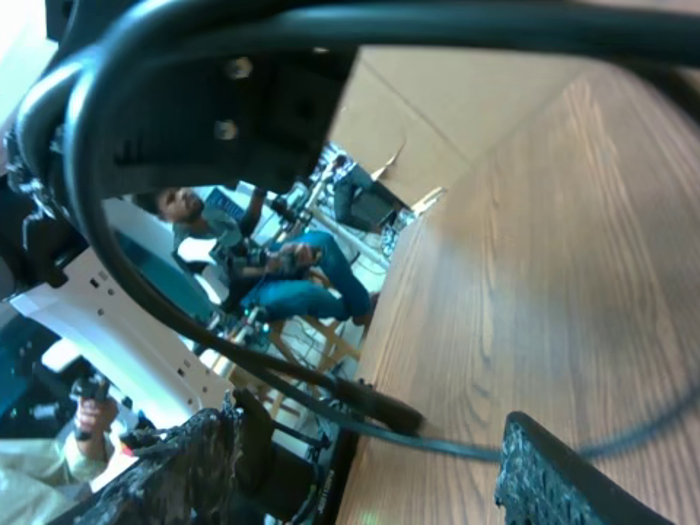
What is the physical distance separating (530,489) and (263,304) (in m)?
2.120

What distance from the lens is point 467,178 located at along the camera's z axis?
2.650ft

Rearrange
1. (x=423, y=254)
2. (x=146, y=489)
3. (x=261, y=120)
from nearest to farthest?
(x=146, y=489), (x=261, y=120), (x=423, y=254)

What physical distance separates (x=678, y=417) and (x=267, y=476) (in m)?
0.360

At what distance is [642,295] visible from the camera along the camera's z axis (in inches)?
13.00

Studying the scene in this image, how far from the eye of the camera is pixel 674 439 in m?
0.249

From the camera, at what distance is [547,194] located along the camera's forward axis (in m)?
0.539

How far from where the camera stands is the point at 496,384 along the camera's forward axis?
40.2cm

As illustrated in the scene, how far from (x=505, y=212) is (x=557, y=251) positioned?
0.526ft

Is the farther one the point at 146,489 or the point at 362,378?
the point at 362,378

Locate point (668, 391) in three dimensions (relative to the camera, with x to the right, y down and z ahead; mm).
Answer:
(188, 76, 269)

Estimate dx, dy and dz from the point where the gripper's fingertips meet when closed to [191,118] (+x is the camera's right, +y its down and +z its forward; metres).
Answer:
(-0.052, -0.078, 0.049)

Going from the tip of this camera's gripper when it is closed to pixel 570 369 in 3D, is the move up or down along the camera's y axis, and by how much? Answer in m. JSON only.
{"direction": "down", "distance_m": 0.045}

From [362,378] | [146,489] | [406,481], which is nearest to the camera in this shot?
[146,489]

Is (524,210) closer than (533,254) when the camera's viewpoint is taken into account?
No

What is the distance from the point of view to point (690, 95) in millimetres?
433

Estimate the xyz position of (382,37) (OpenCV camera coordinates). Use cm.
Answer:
(0.6, -4.3, 9.0)

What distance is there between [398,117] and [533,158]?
0.268 metres

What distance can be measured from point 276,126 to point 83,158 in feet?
0.219

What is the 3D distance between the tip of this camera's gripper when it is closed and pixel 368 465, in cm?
43.4

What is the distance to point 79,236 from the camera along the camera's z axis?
0.376m

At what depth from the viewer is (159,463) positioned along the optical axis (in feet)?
0.227

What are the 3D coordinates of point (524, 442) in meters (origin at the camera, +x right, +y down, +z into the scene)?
(0.030, 0.031, 0.080)

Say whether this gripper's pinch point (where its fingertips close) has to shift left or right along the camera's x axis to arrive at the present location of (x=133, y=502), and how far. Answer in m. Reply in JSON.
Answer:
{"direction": "left", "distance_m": 0.031}

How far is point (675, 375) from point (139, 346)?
1.255ft

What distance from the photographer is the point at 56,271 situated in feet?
1.131
